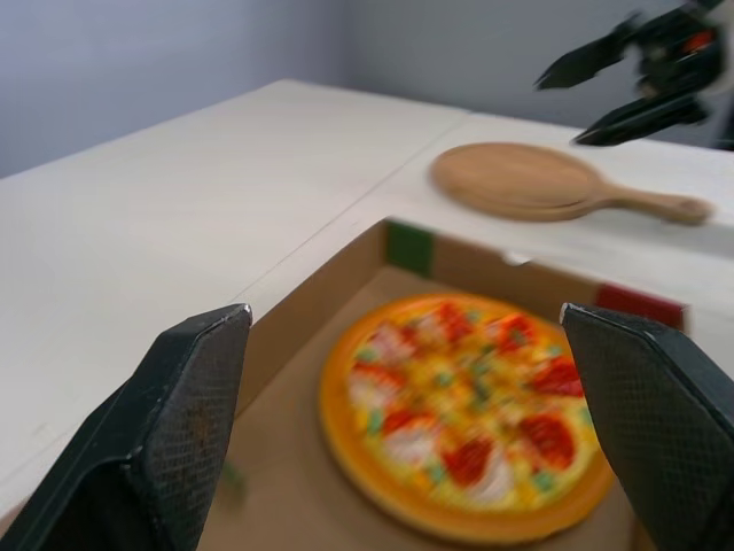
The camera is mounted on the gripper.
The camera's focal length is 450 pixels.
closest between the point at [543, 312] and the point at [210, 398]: point at [210, 398]
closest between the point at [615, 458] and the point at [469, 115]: point at [615, 458]
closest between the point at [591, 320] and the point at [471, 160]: point at [591, 320]
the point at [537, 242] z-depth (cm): 43
